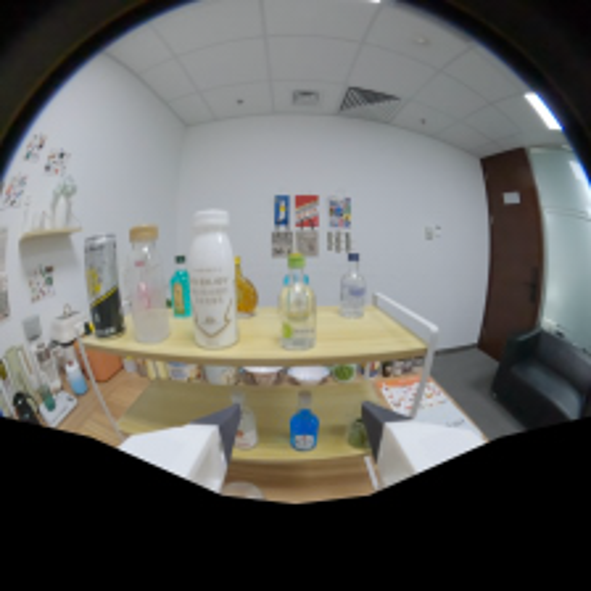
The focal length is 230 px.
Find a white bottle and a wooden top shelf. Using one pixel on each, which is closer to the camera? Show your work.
White bottle: at (212, 280), depth ≈ 22.2 cm
Wooden top shelf: at (251, 346), depth ≈ 24.6 cm
Comparison: 22.2 < 24.6
Closer: white bottle
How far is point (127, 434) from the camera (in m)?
0.255
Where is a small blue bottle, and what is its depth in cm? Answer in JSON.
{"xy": [304, 426], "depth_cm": 26.9}
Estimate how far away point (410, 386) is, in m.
0.656
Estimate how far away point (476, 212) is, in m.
1.960
